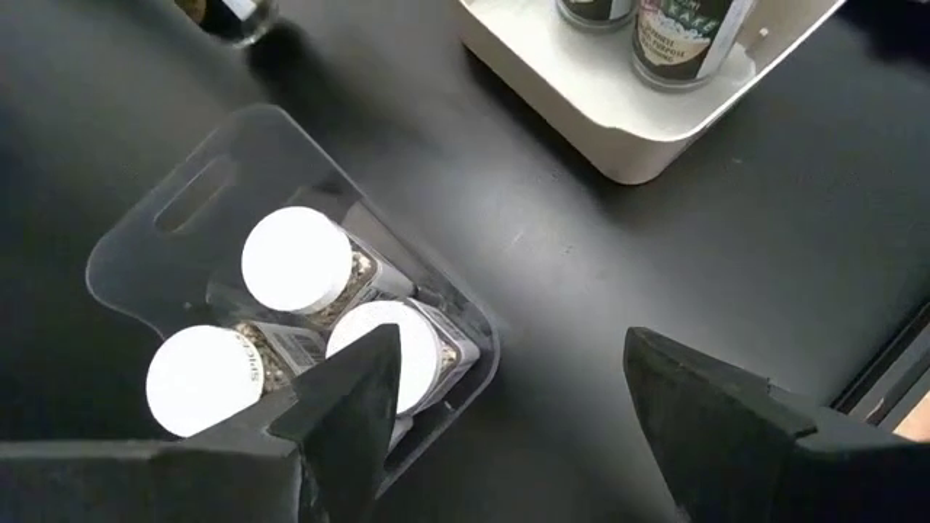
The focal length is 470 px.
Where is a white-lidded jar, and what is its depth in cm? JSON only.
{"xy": [314, 273], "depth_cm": 19.2}
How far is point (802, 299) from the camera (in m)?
0.26
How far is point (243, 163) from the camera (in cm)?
27.4
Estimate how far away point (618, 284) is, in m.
0.28
